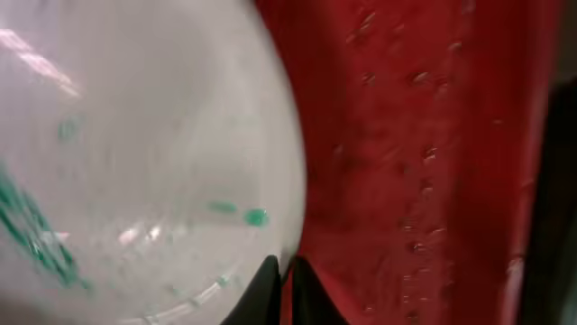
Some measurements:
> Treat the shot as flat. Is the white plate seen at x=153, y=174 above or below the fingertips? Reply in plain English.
In the shot, the white plate seen at x=153, y=174 is above the fingertips.
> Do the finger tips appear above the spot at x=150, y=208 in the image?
No.
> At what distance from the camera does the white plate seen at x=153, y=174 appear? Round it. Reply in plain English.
Close to 4 in.
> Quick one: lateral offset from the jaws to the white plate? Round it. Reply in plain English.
2 in left, more or less.
